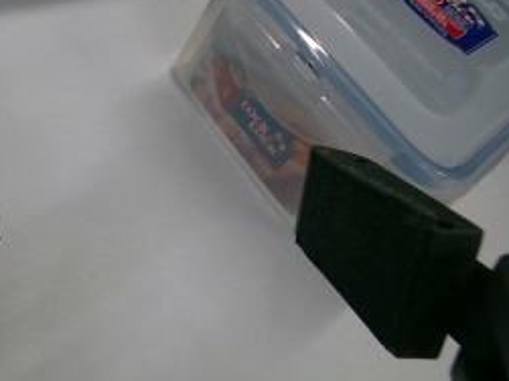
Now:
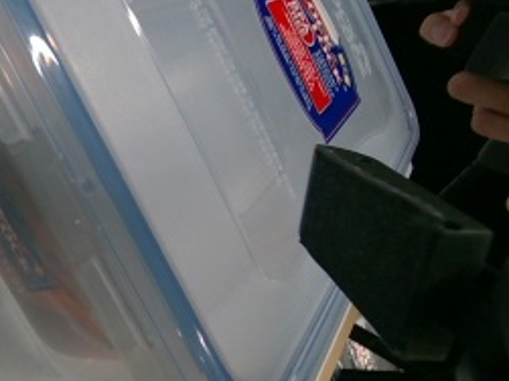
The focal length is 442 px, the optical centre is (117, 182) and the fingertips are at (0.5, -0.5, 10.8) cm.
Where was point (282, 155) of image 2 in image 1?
[427, 56]
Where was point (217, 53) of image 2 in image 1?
[369, 8]
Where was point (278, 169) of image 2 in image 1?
[426, 62]
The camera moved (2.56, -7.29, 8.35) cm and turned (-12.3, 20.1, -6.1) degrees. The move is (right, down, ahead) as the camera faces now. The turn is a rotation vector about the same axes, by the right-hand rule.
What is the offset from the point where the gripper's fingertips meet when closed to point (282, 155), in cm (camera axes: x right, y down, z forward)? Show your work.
Same point in image 1: (427, 56)
Lens distortion: small
Without the rotation = (427, 56) rotated by (12.3, -20.1, 6.1) degrees = (263, 0)
Parallax in y = 0 - 155 = -155 px
Pixels from centre = 0 - 182 = -182 px
Depth = (focal length * move down - pixels from centre * move ahead) / parallax = (442 * (-7.29) - (-182) * 8.35) / (-155) = (-3222.18 - (-1519.7)) / (-155) = -1702.48 / (-155) = 11.0 cm
Right of the camera = (x - centre x) * depth / focal length = (282 - 117) * 11.0 / 442 = 4.1 cm
Down from the camera = (y - centre y) * depth / focal length = (155 - 182) * 11.0 / 442 = -0.7 cm
From the fingertips = (right, down, depth) - fingertips = (4.1, -0.7, 11.0) - (0.5, -0.5, 10.8) = (3.6, -0.2, 0.2) cm
Between the fingers? maybe
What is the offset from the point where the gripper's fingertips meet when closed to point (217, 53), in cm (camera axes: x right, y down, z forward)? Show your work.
Same point in image 1: (369, 8)
Lens distortion: small
Without the rotation = (369, 8) rotated by (12.3, -20.1, 6.1) degrees = (227, -60)
Parallax in y = -60 - 53 = -113 px
Pixels from centre = -60 - 182 = -242 px
Depth = (focal length * move down - pixels from centre * move ahead) / parallax = (442 * (-7.29) - (-242) * 8.35) / (-113) = (-3222.18 - (-2020.7)) / (-113) = -1201.48 / (-113) = 10.6 cm
Right of the camera = (x - centre x) * depth / focal length = (217 - 117) * 10.6 / 442 = 2.4 cm
Down from the camera = (y - centre y) * depth / focal length = (53 - 182) * 10.6 / 442 = -3.1 cm
From the fingertips = (right, down, depth) - fingertips = (2.4, -3.1, 10.6) - (0.5, -0.5, 10.8) = (1.9, -2.6, -0.2) cm
Between the fingers? no
